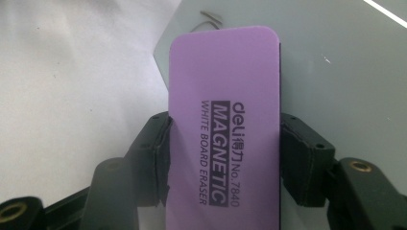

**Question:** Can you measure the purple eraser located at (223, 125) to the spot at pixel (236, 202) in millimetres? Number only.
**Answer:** 29

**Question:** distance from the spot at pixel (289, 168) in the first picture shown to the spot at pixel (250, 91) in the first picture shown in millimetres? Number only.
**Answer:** 31

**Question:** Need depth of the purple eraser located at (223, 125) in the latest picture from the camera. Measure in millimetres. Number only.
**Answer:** 80

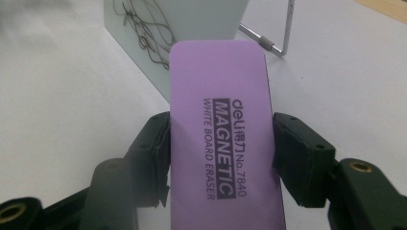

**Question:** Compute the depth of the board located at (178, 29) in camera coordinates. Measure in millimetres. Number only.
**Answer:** 168

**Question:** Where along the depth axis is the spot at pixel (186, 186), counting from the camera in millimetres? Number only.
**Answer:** 79

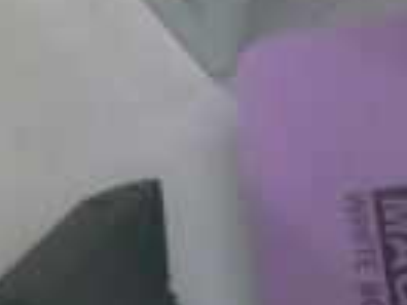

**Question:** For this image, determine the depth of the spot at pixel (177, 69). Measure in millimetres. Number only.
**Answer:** 156

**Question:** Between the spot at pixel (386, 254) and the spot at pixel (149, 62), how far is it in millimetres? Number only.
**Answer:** 77

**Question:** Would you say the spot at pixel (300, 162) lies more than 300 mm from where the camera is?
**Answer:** no

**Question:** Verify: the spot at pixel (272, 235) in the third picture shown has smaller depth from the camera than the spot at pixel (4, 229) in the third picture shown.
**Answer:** yes

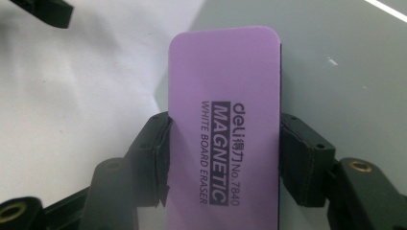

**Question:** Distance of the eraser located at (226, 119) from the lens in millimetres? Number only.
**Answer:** 80

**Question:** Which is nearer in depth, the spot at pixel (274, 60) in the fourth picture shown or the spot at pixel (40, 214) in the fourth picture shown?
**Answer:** spot at pixel (40, 214) in the fourth picture shown

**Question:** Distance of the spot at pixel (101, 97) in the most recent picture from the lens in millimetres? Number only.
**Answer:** 194

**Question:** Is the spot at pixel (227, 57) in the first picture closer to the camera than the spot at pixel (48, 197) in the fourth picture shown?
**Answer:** yes

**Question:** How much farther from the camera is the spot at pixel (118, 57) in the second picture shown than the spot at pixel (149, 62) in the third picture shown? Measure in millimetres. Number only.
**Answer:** 94

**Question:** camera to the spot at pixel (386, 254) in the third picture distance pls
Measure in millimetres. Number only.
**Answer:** 103

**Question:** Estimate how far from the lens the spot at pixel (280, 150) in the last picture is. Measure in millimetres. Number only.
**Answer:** 78

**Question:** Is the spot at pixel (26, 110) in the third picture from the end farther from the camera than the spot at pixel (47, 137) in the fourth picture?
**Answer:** yes

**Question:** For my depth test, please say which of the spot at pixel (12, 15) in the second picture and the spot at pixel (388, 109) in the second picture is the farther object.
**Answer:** spot at pixel (12, 15) in the second picture

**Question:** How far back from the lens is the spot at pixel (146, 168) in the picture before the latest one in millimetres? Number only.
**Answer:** 149

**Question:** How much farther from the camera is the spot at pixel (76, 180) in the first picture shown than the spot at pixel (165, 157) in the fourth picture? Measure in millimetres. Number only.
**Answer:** 46

